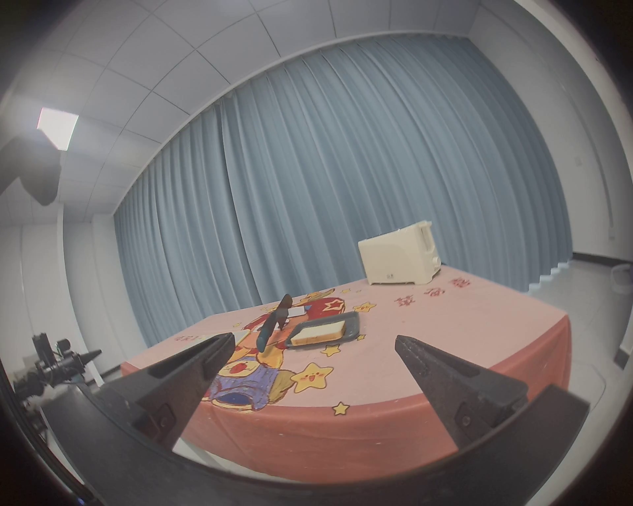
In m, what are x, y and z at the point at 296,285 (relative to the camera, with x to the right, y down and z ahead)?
(-0.154, 0.252, 1.284)

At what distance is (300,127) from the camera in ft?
3.791

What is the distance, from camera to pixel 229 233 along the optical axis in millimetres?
1325

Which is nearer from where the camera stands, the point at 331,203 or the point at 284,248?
the point at 331,203

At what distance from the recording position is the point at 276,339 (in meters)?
0.380

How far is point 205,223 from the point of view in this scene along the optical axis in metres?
1.387

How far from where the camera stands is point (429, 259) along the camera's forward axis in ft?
1.346

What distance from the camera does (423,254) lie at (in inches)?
15.87

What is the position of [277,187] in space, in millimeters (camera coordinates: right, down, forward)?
(-292, -486, 1206)

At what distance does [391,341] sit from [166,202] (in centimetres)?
232.9

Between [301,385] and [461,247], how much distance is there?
132.2 cm

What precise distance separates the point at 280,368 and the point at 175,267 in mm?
1968

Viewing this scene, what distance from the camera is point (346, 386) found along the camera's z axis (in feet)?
0.589

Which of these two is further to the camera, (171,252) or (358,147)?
(171,252)

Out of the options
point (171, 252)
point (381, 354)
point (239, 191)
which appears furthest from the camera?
point (171, 252)

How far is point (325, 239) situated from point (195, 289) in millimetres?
1402

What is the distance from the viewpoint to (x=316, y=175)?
1.161 meters

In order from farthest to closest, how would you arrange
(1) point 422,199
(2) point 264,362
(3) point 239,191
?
(3) point 239,191 > (1) point 422,199 > (2) point 264,362

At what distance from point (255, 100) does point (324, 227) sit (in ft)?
4.553

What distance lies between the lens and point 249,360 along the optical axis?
0.999 feet

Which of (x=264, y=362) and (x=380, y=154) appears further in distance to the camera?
(x=380, y=154)

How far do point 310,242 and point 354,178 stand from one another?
1.790ft

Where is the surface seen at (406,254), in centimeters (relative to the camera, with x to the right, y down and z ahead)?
(24.1, 0.4, 42.6)
